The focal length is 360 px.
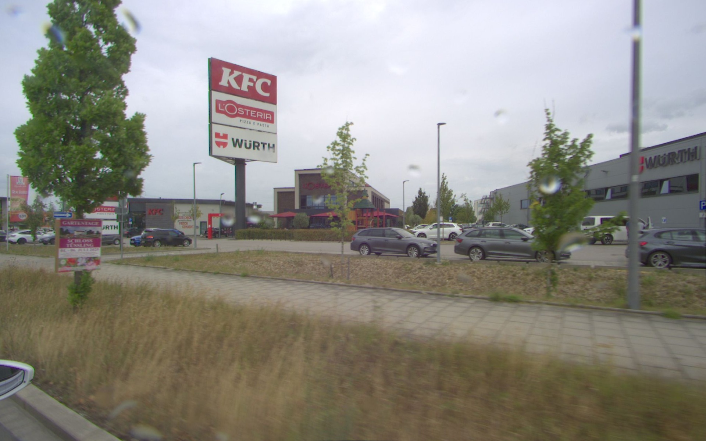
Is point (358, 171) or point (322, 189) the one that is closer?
point (358, 171)

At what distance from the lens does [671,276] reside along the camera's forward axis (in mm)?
11687

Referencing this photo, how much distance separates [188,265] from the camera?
13245mm

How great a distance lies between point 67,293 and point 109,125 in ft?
12.6

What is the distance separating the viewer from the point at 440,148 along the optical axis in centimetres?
1588

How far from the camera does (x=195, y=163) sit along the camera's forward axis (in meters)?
25.9

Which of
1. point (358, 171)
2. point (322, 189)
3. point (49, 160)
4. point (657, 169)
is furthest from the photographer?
point (322, 189)

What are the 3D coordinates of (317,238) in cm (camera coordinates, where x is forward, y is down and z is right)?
(3584, 110, -354)

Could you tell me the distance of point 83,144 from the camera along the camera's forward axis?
20.3 feet

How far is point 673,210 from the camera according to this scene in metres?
25.3

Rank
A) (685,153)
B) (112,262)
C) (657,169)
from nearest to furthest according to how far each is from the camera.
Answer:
1. (112,262)
2. (685,153)
3. (657,169)

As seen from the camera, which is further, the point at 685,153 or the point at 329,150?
the point at 685,153

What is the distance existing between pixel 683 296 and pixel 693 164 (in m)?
18.9

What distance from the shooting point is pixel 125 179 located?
6.11 m

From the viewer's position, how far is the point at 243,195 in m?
43.8

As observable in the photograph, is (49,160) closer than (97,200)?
Yes

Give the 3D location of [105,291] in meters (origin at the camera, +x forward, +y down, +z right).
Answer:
(7.86, 1.35, -5.40)

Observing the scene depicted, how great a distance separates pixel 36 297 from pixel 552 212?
11.9 meters

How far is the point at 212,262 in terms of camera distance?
15.1 m

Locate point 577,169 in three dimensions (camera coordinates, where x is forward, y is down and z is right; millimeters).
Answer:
(9530, -1451, 5901)

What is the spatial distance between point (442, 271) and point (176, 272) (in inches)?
391

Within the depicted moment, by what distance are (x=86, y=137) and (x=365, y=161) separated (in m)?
8.84

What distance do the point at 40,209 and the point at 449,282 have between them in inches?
1404
